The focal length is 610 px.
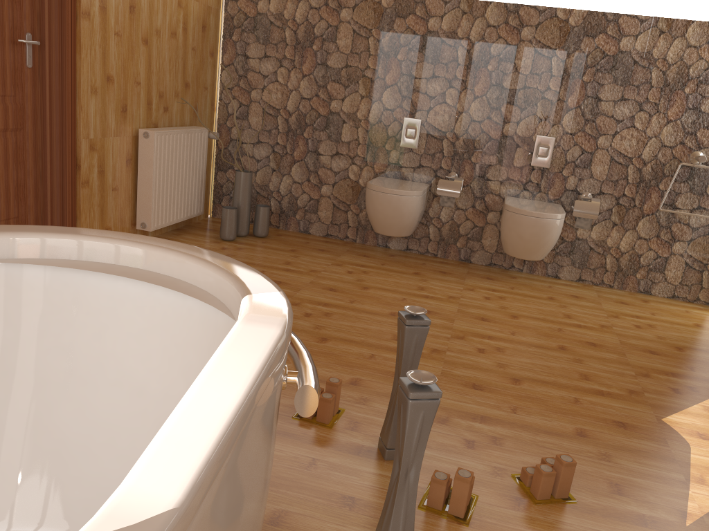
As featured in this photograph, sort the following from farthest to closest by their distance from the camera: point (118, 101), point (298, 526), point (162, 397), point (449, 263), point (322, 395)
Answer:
point (449, 263), point (118, 101), point (322, 395), point (298, 526), point (162, 397)

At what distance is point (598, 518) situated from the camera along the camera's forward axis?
1.72 m

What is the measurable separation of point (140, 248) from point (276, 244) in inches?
113

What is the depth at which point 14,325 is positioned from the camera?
1310mm

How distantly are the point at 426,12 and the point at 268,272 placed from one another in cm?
199

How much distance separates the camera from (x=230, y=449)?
79 cm

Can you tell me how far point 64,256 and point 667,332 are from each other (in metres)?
3.15

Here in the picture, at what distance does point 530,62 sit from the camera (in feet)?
12.8

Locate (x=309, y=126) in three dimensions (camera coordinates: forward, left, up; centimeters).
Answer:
(435, 32, 99)

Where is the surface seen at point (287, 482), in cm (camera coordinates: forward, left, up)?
(170, 19, -60)

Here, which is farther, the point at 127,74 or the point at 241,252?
the point at 241,252

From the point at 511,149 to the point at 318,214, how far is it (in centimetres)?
142

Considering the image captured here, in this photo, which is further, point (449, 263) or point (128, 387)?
point (449, 263)

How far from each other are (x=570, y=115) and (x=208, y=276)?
10.9ft

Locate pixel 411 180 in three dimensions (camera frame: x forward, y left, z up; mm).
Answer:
(4269, -397, 594)

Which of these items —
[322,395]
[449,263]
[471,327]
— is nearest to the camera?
[322,395]

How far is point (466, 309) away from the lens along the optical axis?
334 centimetres

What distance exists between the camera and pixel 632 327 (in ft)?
11.1

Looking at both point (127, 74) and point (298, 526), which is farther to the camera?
point (127, 74)

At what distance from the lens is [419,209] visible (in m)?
3.94

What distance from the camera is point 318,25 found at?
4169 millimetres

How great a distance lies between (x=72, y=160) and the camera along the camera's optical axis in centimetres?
313

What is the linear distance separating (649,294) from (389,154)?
1977 mm
